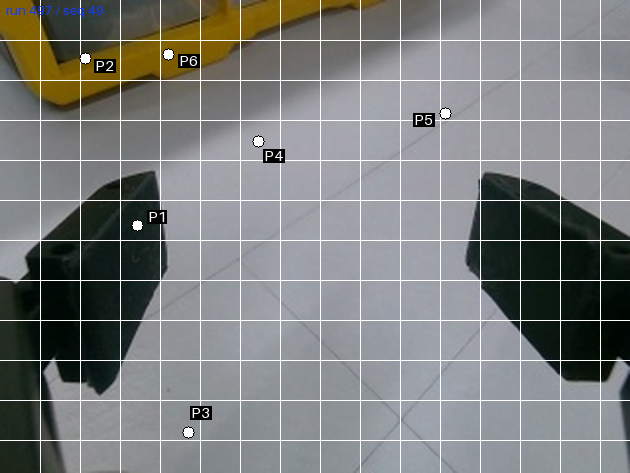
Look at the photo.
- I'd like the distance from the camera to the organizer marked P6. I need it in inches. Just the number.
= 10.5
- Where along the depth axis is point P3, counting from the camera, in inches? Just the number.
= 5.6
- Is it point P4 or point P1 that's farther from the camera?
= point P4
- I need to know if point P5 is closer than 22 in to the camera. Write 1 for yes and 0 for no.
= 1
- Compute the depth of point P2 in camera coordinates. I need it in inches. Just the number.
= 9.5
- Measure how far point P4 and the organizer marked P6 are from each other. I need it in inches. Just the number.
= 3.5
